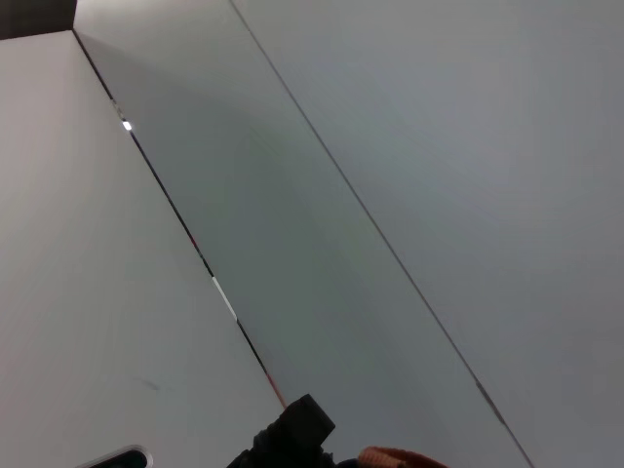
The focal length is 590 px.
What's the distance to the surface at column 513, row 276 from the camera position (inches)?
about 22.2 in
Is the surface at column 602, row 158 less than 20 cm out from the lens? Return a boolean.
false
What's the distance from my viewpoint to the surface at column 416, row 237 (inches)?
about 25.2 in
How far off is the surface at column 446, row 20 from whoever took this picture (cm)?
about 54.1 cm
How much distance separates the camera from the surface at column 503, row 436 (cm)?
about 62.8 cm
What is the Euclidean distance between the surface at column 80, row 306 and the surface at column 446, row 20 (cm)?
about 66.5 cm
